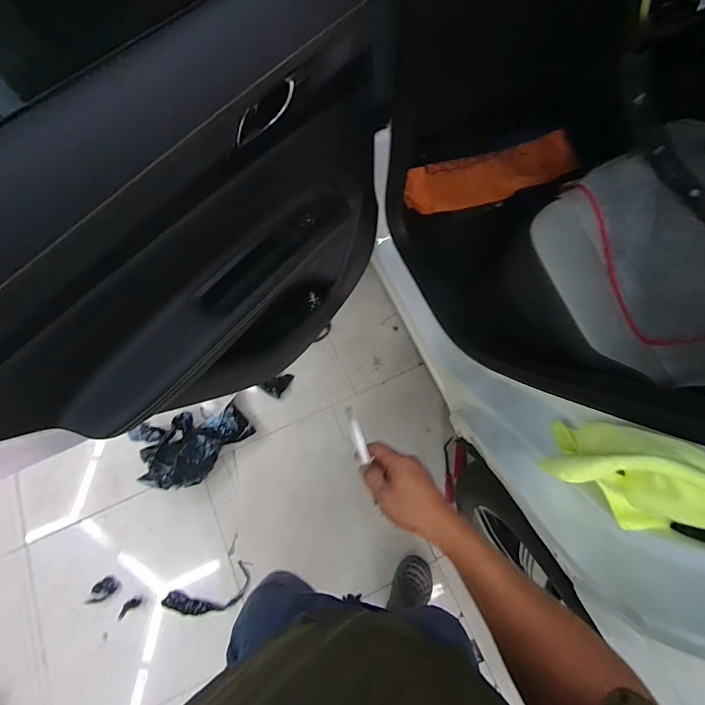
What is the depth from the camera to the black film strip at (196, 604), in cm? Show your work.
Opposite edges: (165, 608), (249, 571)
Actual size parallel to the image plane ≈ 29.5 cm
Size in the image = √((249 - 165)² + (608 - 571)²) = 92 px
Focal length ≈ 420 px
Depth = focal length · actual size / size in the image = 420 · 29.5 / 92 = 134.7 cm
